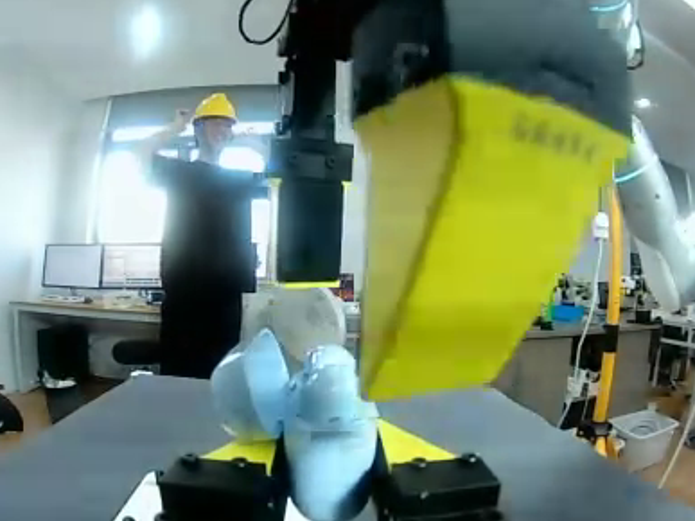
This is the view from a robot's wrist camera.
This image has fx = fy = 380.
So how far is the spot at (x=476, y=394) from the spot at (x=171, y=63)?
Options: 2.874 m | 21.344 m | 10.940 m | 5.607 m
2.874 m
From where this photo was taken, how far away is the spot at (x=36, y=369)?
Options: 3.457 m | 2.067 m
2.067 m
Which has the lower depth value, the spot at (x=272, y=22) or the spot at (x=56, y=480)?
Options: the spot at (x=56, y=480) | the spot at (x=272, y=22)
the spot at (x=56, y=480)
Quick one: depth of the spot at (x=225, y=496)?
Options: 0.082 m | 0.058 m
0.058 m
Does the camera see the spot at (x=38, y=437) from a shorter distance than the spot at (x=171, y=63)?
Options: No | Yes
Yes
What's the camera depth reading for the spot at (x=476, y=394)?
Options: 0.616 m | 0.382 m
0.616 m
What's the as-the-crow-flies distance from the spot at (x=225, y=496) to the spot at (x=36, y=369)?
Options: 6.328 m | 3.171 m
3.171 m
